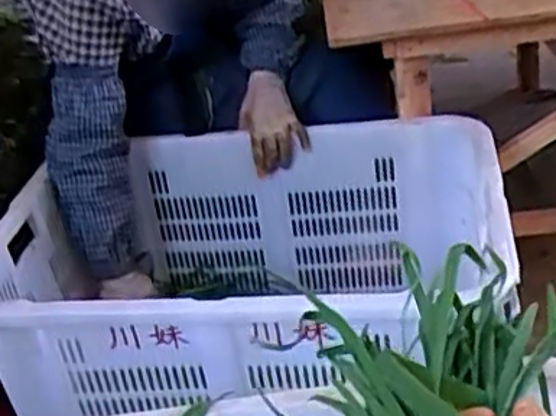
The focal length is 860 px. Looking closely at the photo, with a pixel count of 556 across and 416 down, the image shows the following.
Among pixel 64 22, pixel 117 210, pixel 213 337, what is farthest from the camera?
pixel 117 210

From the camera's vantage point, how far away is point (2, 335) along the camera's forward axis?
1.005 m

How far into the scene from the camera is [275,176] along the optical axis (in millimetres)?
1352

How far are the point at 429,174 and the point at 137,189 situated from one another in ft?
1.528

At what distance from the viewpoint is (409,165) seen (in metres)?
1.351

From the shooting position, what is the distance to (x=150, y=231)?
4.643 feet

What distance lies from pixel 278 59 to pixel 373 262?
1.221 feet

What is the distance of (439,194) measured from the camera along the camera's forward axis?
1369 millimetres

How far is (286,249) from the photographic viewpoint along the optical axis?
4.643 ft

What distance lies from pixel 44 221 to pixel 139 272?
23.5cm

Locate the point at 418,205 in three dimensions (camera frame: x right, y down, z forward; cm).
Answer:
(22.7, -0.3, 138.4)

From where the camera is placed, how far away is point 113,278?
4.401ft

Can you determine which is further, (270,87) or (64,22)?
(270,87)

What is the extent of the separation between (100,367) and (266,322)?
0.222m

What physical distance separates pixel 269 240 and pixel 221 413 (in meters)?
0.640

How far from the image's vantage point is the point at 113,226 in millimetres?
1259

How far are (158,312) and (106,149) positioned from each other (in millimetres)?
365

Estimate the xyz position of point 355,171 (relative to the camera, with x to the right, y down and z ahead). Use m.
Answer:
(0.123, -0.058, 1.350)

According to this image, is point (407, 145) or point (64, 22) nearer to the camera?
point (64, 22)

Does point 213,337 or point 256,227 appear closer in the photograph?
point 213,337

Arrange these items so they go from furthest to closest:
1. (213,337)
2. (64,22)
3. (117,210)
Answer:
(117,210) → (64,22) → (213,337)

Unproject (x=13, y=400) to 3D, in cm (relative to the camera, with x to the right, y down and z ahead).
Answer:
(-32.8, 23.9, 106.1)

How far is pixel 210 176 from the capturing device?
4.446ft
